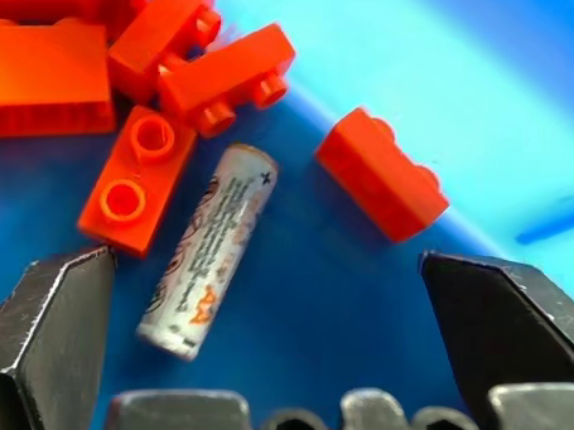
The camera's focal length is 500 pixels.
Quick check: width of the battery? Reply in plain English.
The battery is approximately 1.4 centimetres in width.
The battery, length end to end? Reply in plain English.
In real life, the battery is about 5.1 centimetres long.
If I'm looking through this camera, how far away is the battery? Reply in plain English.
The battery lies at roughly 11.0 centimetres from the camera.
